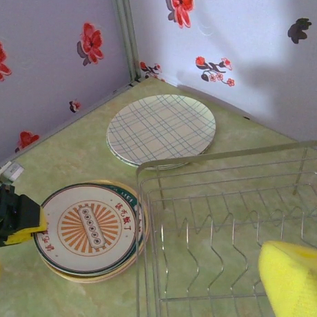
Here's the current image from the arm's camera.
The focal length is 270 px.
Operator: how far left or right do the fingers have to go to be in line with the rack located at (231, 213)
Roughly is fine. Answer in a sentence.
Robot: With respect to the gripper tips, the lateral displacement of the rack located at (231, 213) is 0.19 m right.
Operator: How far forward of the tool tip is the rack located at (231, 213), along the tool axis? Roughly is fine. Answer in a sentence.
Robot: Looking down the gripper's axis, the fingertips are behind the rack located at (231, 213) by 0.32 m.
